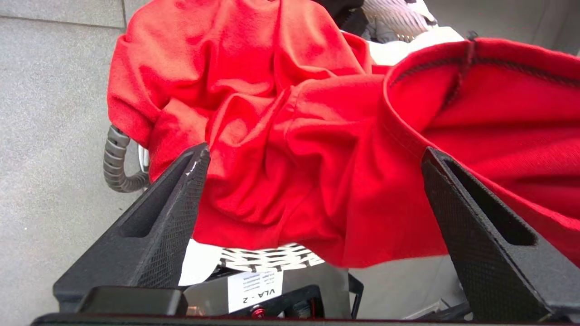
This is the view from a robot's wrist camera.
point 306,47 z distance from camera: 23 cm.
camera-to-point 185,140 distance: 19 cm.
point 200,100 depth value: 21 cm.
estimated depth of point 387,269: 118 cm.
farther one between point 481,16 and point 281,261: Point 481,16.
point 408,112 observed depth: 16 cm.
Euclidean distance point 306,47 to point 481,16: 90 cm.
